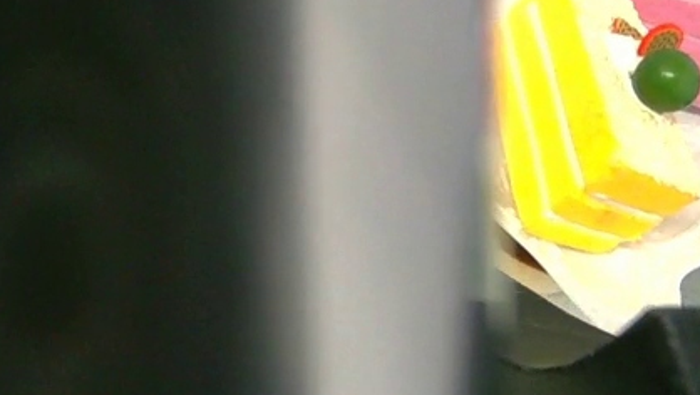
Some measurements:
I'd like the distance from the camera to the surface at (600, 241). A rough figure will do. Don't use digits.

one hundred seventy-four millimetres

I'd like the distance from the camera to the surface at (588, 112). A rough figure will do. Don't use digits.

one hundred sixty-five millimetres

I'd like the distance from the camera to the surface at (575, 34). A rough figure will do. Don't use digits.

one hundred seventy-six millimetres

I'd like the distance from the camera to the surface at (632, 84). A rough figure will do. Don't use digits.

one hundred sixty-nine millimetres

